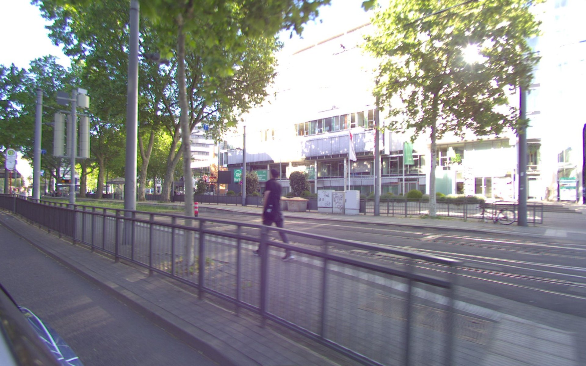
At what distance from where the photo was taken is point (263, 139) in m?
56.9

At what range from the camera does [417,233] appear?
11136mm

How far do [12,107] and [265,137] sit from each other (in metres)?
40.9

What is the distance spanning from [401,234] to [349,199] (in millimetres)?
7637

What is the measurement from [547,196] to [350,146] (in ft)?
71.8

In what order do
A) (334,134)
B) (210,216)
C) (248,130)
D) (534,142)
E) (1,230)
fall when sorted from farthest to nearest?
1. (248,130)
2. (334,134)
3. (534,142)
4. (210,216)
5. (1,230)

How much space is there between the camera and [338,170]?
1888 inches

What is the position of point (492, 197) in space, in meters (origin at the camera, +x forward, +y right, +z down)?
(40.68, 27.29, 1.97)

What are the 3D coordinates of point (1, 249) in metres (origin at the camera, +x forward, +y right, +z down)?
(7.28, -6.87, 1.57)

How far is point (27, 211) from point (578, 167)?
45.1 metres

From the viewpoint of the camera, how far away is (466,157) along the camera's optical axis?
36.0 metres

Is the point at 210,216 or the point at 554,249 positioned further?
the point at 210,216

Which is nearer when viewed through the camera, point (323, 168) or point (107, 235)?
point (107, 235)

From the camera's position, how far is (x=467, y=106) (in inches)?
553

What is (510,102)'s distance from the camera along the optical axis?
11.4 meters

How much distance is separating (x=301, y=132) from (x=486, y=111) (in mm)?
41664

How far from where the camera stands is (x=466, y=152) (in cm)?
3629

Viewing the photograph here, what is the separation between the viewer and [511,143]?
3113cm

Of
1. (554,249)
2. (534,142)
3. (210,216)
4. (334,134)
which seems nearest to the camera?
(554,249)

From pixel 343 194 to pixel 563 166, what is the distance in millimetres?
29234

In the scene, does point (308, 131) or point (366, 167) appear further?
point (308, 131)

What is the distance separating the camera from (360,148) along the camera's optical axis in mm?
43334

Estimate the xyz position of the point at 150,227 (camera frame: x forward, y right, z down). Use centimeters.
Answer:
(1091, -496, 158)
